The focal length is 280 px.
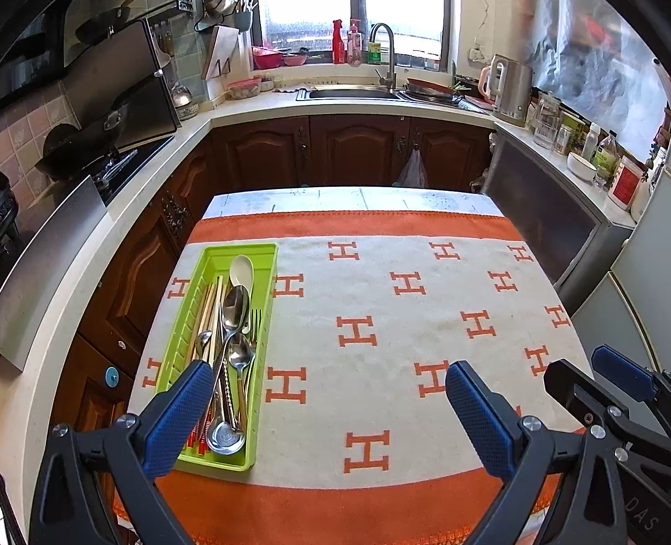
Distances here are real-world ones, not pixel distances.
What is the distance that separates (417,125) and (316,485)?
3.507 feet

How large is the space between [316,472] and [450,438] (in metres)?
0.149

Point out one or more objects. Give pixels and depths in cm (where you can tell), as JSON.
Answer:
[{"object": "kettle", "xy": [512, 93], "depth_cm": 78.4}, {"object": "fork", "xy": [255, 322]}, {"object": "sink", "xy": [350, 93], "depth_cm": 101.8}, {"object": "white ceramic spoon", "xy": [241, 270], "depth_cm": 38.6}, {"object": "lime green utensil tray", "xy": [180, 322], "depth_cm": 30.3}, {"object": "cream cloth", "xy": [395, 340], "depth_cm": 33.7}]

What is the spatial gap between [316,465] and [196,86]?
124.9cm

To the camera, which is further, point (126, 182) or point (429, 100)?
point (429, 100)

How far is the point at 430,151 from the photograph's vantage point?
0.973 meters

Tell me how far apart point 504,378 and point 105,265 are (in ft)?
2.042

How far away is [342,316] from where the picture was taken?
363 millimetres

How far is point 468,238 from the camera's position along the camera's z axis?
1.573 feet

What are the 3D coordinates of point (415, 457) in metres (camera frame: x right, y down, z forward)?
(0.087, 0.193, 0.235)

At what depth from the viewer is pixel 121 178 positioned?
49.7cm

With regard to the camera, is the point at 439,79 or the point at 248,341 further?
the point at 439,79

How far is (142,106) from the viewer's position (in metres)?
0.603

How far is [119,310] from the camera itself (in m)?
0.399

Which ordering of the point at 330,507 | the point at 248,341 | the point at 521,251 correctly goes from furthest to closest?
1. the point at 521,251
2. the point at 248,341
3. the point at 330,507

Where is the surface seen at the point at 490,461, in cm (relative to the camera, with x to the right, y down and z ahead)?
(5.2, 6.1, 6.4)

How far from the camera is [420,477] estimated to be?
0.218 m

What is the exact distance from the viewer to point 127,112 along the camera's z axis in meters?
0.486
